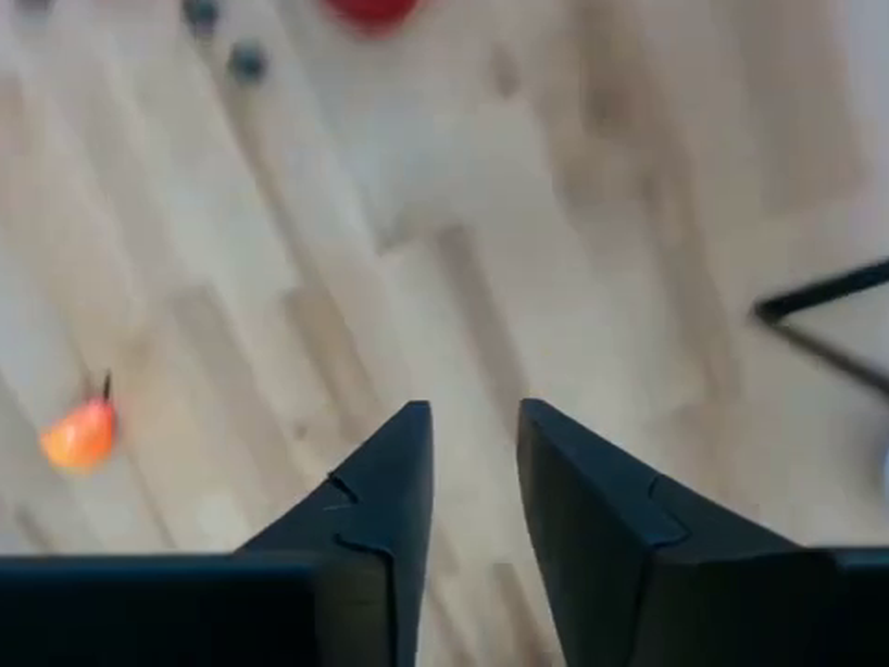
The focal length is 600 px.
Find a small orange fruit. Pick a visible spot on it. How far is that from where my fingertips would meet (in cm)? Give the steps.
Where the fingertips would meet: at (484, 436), depth ≈ 10.9 cm
Small orange fruit: at (76, 441), depth ≈ 30.7 cm
Forward = object depth - fingertip depth = 30.7 - 10.9 = 19.8 cm
Right of the fingertips ≈ -19.0 cm
Down from the fingertips ≈ 3.7 cm
Distance = √(forward² + right² + down²) = √(19.8² + (-19.0)² + 3.7²) = 27.7 cm
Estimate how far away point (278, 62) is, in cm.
27.3
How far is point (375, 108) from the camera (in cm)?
27.5
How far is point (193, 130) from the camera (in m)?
0.284
